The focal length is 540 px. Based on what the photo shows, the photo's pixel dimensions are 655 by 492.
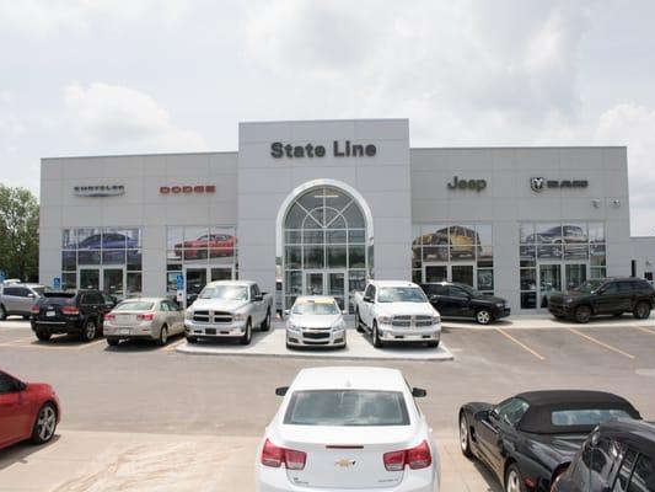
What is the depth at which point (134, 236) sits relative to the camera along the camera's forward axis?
29.3 metres

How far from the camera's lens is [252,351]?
1604 cm

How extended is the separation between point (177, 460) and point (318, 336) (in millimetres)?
9344

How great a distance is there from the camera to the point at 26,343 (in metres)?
17.5

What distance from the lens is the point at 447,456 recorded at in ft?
23.2

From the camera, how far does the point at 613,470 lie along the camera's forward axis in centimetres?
337

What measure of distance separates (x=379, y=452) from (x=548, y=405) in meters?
2.34

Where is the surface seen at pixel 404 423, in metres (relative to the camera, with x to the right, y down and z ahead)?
(0.68, 1.55, 4.73)

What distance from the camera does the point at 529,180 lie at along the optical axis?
28386 millimetres

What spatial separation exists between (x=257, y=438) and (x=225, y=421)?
1.12 metres

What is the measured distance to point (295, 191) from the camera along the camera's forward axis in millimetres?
25209

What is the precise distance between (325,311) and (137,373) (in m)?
6.30

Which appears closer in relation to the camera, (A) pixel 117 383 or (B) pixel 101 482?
(B) pixel 101 482

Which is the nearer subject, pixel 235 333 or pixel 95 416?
pixel 95 416

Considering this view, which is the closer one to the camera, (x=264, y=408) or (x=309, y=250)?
(x=264, y=408)

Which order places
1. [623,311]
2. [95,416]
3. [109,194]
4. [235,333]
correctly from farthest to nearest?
[109,194], [623,311], [235,333], [95,416]

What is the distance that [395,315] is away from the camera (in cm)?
1643

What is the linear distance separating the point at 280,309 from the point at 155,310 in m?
8.33

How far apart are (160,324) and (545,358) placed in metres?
11.7

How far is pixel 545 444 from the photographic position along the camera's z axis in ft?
16.9

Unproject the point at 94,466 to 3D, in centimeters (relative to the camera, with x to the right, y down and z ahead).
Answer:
(-284, 268, 658)

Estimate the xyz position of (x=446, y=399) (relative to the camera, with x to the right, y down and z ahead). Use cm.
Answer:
(233, 299, 1056)

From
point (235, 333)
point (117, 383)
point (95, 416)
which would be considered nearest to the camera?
point (95, 416)
